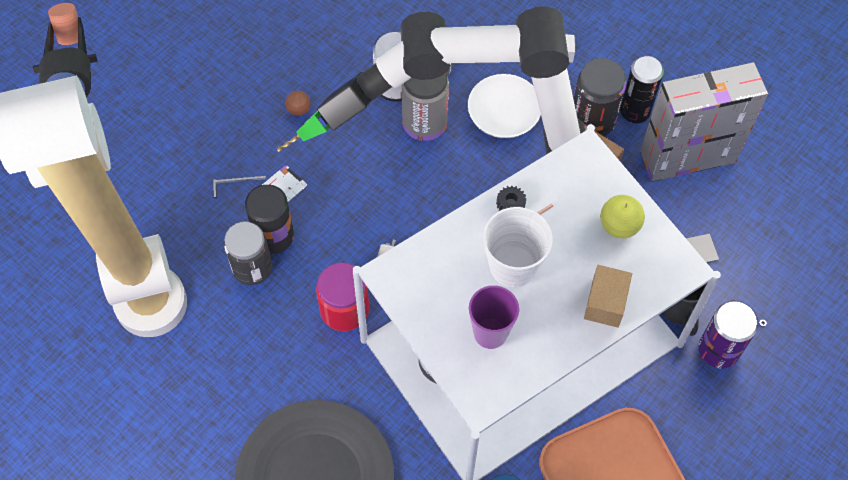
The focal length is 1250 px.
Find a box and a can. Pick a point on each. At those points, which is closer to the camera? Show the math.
Box: at (608, 296), depth ≈ 165.4 cm
Can: at (271, 216), depth ≈ 191.8 cm
Compare the depths: 165.4 < 191.8
Closer to the camera: box
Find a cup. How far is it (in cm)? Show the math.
Pixel: (493, 315)
Edge pixels: (494, 285), (494, 348)
Size in the image = 348 - 285 = 63 px
Actual size ≈ 8.6 cm
Depth = focal length · actual size / size in the image = 1250 · 8.6 / 63 = 170.6 cm
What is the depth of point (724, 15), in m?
2.23
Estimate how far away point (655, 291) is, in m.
1.71
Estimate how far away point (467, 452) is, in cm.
187.2
